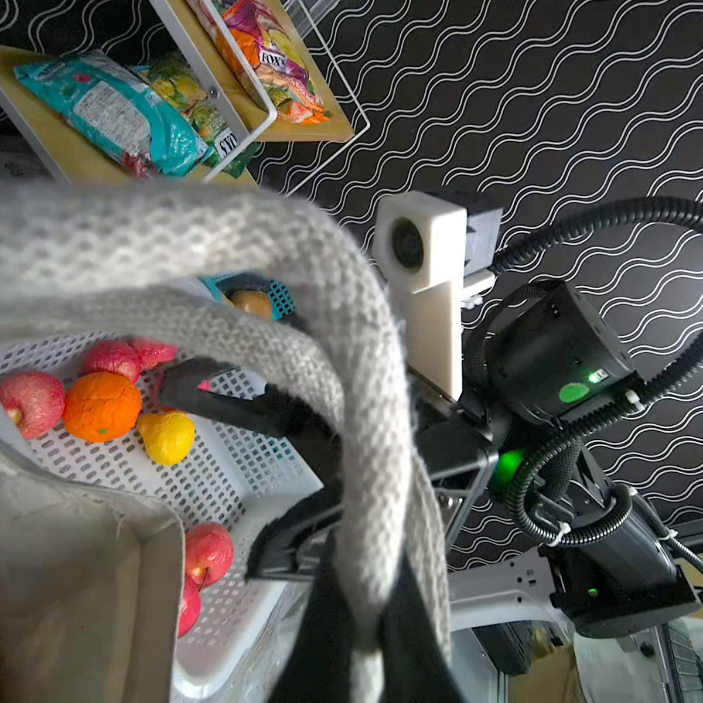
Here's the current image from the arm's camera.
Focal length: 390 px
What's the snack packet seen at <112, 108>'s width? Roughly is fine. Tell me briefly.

Around 73 millimeters across.

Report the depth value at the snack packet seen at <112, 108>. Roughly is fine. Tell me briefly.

Roughly 351 millimeters.

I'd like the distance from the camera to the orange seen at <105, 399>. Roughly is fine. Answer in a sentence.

Its depth is about 387 millimeters.

